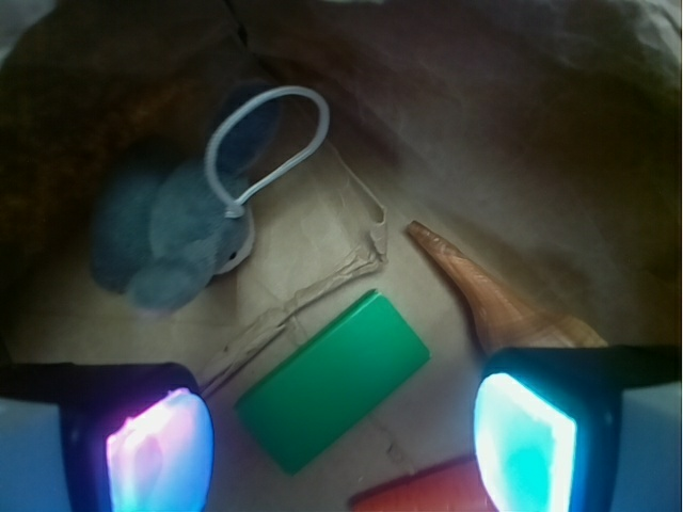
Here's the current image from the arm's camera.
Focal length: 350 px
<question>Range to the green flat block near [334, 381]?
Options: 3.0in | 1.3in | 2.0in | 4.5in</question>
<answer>4.5in</answer>
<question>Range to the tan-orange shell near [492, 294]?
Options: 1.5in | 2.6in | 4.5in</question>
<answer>4.5in</answer>
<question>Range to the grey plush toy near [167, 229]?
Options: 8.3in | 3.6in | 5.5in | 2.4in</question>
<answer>3.6in</answer>
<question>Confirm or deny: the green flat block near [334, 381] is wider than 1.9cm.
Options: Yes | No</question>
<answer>Yes</answer>
